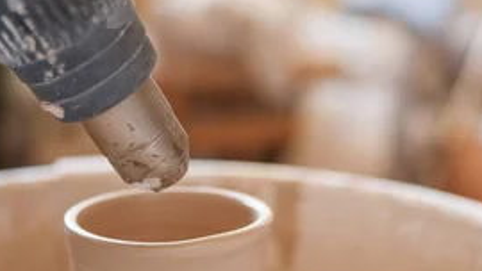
Query: What's the biggest dimension of the pot rim at (174, 191)?
Result: about 3.8 inches
Query: How wide is the heat gun nozzle at (143, 139), for grasping purposes?
Result: about 1.3 inches
Query: How far is the pot rim at (174, 191) away from the heat gun nozzle at (143, 139)?
Result: about 3.5 inches
